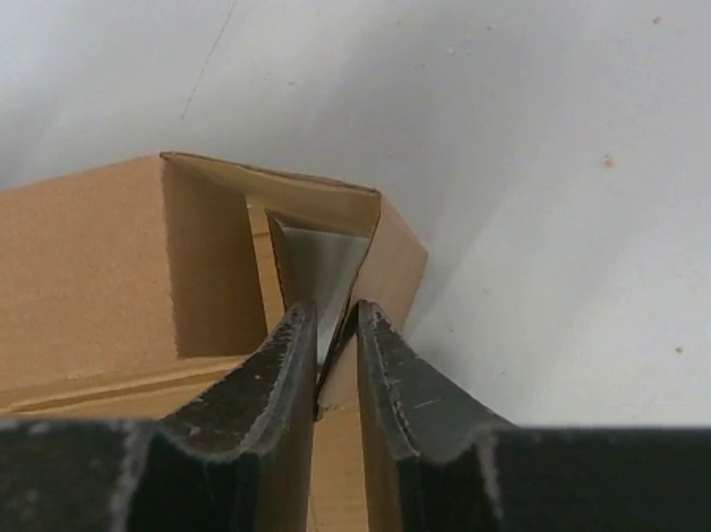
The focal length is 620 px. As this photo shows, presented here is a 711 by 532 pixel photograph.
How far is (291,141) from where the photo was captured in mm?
240

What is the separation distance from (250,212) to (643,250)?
0.436 feet

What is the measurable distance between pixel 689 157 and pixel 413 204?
0.096 m

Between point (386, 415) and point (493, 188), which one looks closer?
point (386, 415)

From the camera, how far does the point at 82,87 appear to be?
26.0 cm

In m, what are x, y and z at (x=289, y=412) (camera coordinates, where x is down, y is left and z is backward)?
(0.020, 0.009, -0.084)

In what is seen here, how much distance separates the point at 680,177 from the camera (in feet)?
0.696

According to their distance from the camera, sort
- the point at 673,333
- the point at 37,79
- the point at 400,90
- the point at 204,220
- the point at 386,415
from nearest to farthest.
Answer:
the point at 386,415 < the point at 204,220 < the point at 673,333 < the point at 400,90 < the point at 37,79

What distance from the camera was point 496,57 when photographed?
23.0 cm

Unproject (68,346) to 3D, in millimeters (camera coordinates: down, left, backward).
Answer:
(19, 67, -143)

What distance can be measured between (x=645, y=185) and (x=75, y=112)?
0.228 meters

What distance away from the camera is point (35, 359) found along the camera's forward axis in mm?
144

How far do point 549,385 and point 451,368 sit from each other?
0.033 metres

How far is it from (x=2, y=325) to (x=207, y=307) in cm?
4.9

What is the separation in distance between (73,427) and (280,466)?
1.51 inches

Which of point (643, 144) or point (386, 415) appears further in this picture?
point (643, 144)

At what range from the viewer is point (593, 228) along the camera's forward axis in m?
0.215

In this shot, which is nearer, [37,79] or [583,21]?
[583,21]

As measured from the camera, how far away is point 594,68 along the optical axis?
0.731 ft

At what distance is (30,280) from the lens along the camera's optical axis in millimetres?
148

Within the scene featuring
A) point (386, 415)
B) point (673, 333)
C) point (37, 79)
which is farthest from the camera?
point (37, 79)

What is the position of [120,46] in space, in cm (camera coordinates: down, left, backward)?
(-9.5, 10.1, -26.0)

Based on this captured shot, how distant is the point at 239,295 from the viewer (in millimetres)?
163
